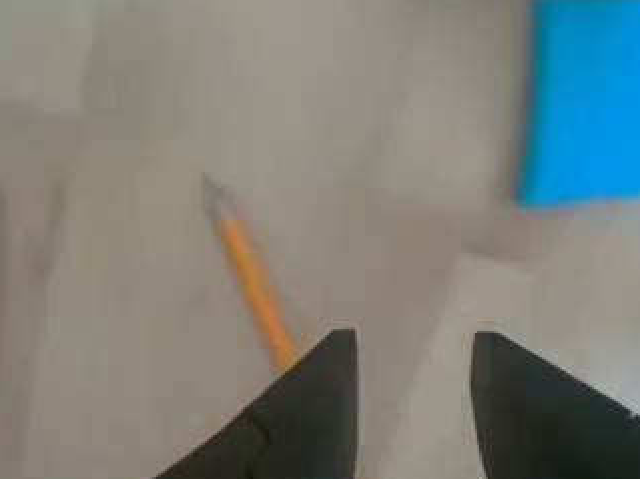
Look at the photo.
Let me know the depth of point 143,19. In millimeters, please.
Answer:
181 millimeters
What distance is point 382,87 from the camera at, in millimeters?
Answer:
213 millimeters
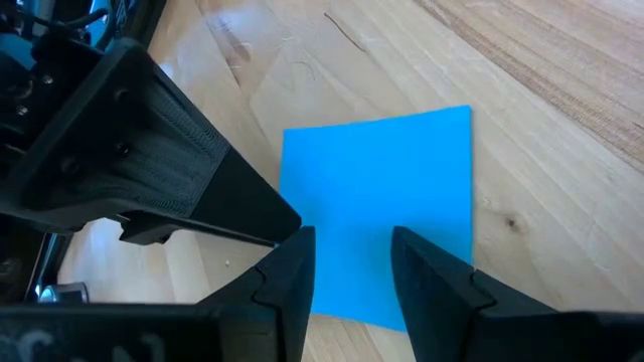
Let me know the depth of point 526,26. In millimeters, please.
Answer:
88 millimeters
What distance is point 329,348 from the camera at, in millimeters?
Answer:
128 millimeters
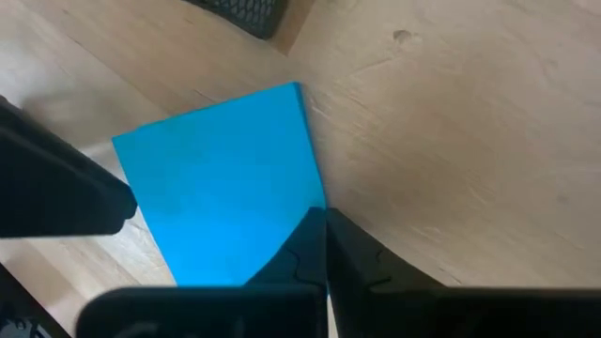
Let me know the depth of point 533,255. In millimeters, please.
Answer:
90 millimeters
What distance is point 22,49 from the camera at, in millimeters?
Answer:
161 millimeters
